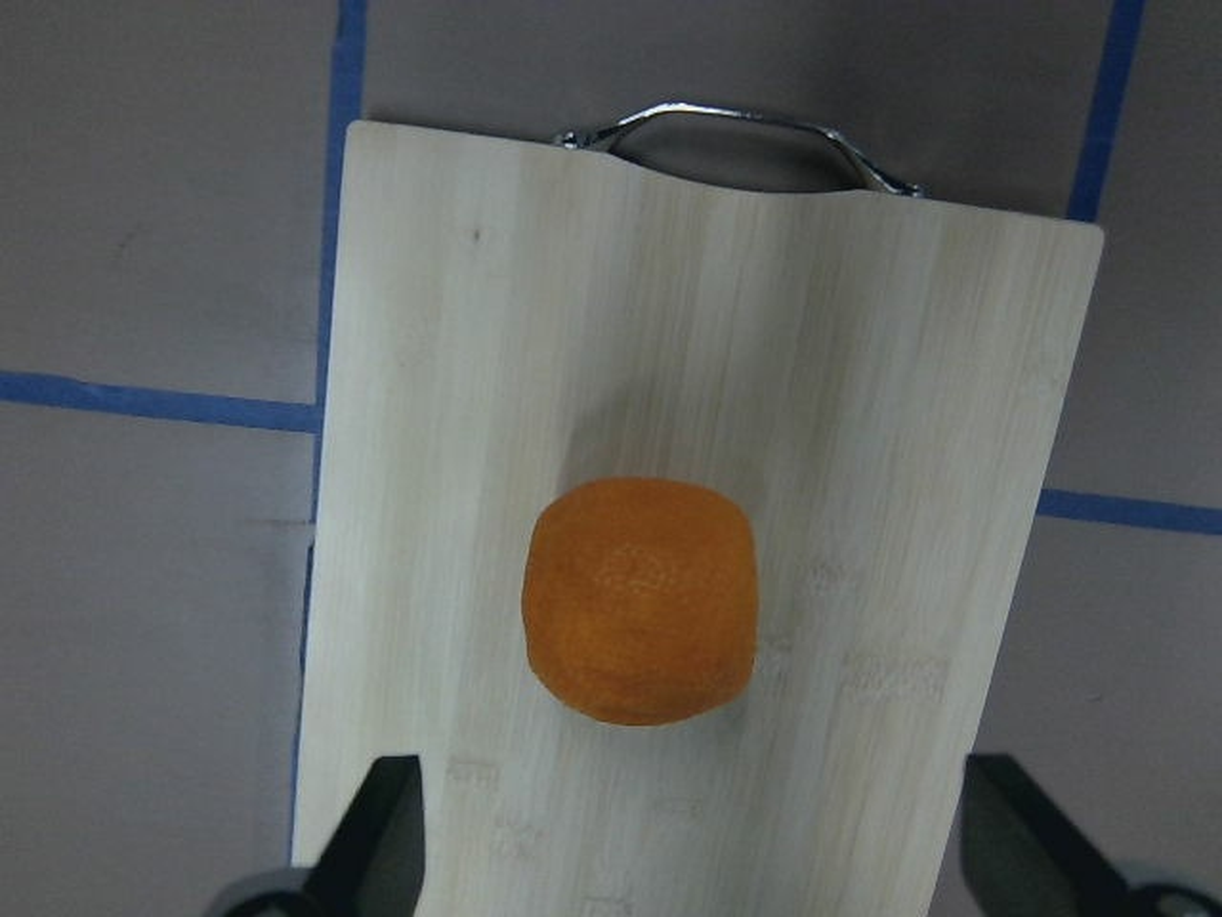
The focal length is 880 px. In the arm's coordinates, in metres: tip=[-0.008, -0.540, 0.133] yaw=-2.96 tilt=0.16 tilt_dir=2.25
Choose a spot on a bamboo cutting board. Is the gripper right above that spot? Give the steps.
Bamboo cutting board: pixel (562, 319)
Going straight down, the gripper lands at: (652, 654)
Offset right in the picture ≈ -0.018 m
Offset up in the picture ≈ 0.073 m
Picture right, in the arm's axes = (cos(yaw), sin(yaw)) = (cos(-2.96), sin(-2.96)) = (-0.984, -0.181)
Picture up, in the arm's axes = (-sin(yaw), cos(yaw)) = (0.181, -0.984)
Move = offset right × picture right + offset up × picture up = -0.018 × (-0.984, -0.181) + 0.073 × (0.181, -0.984) = (0.031, -0.069) m
Goal = tip + move = (-0.008, -0.540) + (0.031, -0.069) = (0.023, -0.609) m
Distance to move = √(0.031² + (-0.069)²) = 0.076 m
Lined up (within 0.02 m)? 0.076 ≥ 0.02, so no
